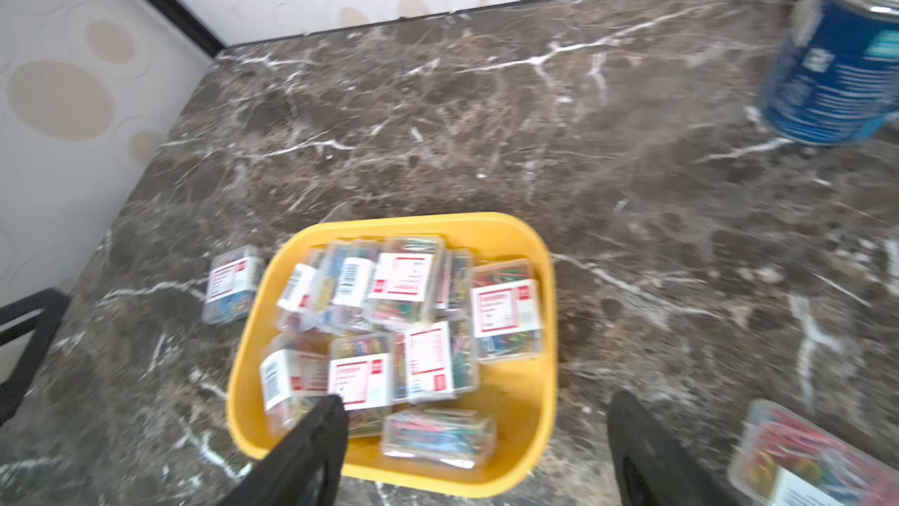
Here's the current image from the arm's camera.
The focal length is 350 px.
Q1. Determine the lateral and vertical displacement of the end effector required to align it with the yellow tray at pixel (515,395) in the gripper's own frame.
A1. Right: 27 millimeters, then down: 143 millimeters.

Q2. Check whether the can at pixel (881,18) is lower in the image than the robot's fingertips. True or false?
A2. False.

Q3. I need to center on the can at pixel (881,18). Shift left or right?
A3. Right.

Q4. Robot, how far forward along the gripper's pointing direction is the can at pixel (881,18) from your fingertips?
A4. Approximately 159 millimeters.

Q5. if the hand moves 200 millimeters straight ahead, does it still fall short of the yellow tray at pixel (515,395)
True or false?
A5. False.

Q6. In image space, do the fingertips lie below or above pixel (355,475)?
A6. Above.

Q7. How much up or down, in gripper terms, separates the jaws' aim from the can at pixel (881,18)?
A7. Up: 94 millimeters.

